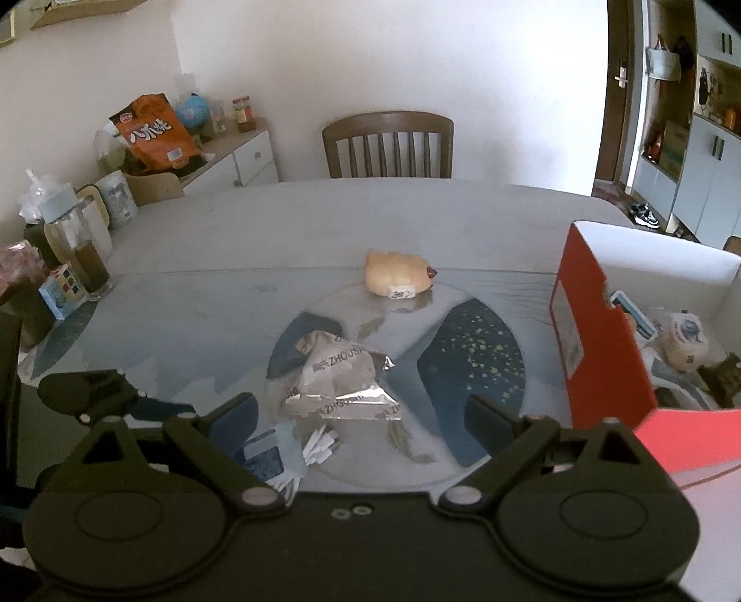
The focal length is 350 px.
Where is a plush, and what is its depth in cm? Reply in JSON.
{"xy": [398, 272], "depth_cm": 35.3}
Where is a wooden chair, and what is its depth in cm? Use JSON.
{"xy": [388, 145], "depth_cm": 113.1}
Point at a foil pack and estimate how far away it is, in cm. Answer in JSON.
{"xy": [338, 380], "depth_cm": 25.7}
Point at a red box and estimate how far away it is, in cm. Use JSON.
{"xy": [598, 333], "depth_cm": 21.7}
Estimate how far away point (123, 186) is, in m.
0.650
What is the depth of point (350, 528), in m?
0.049
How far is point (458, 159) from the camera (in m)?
1.159
